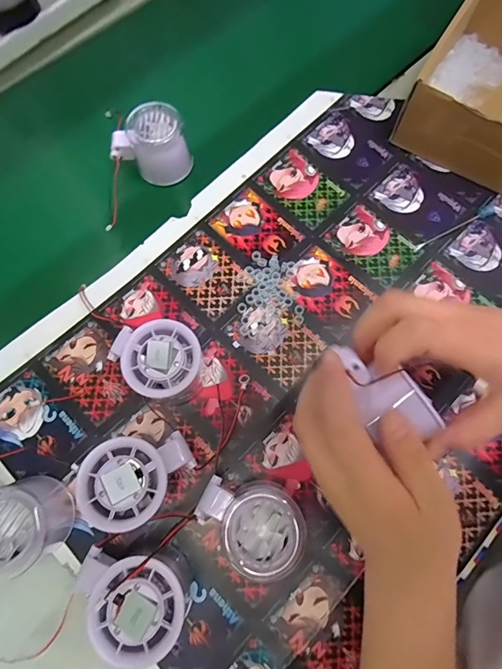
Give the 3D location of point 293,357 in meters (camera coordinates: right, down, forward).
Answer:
(0.038, 0.020, 0.345)

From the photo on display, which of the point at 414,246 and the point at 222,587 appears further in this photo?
the point at 414,246

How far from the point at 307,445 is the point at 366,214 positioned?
25.2cm

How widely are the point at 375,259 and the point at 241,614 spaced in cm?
31.6

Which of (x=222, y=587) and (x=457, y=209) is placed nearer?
(x=222, y=587)

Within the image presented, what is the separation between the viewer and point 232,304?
0.36 metres

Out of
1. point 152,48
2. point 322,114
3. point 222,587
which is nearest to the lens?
point 222,587

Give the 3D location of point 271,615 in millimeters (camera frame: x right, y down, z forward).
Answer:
(15, 206, 285)

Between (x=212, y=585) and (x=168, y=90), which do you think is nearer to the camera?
(x=212, y=585)

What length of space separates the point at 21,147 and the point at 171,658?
2.505ft

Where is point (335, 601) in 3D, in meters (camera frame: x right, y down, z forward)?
(0.062, 0.195, 0.284)

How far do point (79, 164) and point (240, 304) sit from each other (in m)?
0.57

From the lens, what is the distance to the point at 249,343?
1.144 feet

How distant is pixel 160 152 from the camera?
0.39m

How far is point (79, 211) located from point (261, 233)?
1.765 feet

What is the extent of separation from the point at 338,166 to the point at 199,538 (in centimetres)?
37.1

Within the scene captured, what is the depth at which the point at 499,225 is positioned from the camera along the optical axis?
1.243ft

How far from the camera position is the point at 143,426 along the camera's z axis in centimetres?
32.8

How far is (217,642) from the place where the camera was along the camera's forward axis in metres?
0.28

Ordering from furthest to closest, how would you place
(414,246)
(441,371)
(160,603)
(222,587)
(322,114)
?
1. (322,114)
2. (414,246)
3. (222,587)
4. (160,603)
5. (441,371)

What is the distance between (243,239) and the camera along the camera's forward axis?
1.247 ft

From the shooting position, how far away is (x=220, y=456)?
1.052ft

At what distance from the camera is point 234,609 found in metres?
0.29
